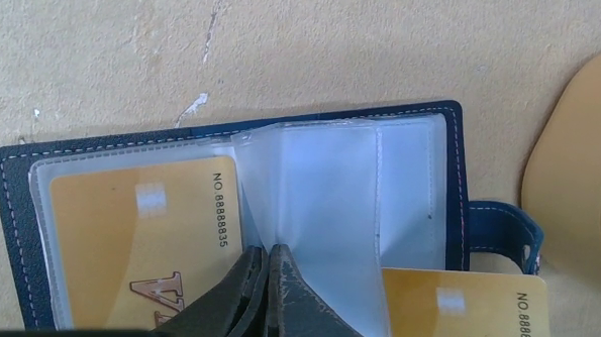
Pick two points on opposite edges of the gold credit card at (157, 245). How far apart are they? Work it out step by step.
Real size ~ 5.6 cm
Opposite edges: (60, 258), (241, 235)
Size in pixels = sqrt((241 - 60)**2 + (258 - 235)**2) = 182 px
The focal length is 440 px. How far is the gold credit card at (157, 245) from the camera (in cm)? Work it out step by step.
Distance from the camera = focal length * real size / size in pixels = 440 * 5.6 / 182 = 13.5 cm
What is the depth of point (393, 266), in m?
0.154
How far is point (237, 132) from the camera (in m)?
0.144
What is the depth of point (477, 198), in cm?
17.6
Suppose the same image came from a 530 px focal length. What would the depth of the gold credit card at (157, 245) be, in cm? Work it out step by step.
Distance from the camera = focal length * real size / size in pixels = 530 * 5.6 / 182 = 16.3 cm
